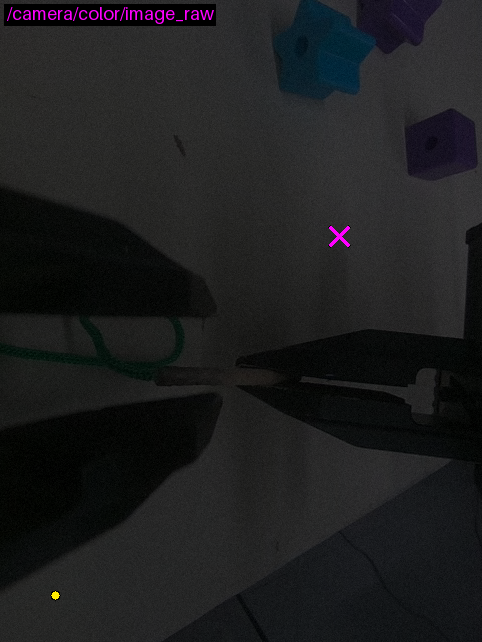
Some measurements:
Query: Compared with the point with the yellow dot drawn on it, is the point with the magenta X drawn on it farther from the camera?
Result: yes
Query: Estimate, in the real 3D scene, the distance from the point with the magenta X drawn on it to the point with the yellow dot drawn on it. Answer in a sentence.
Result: From the point with the magenta X drawn on it to the point with the yellow dot drawn on it it is 17.5 cm.
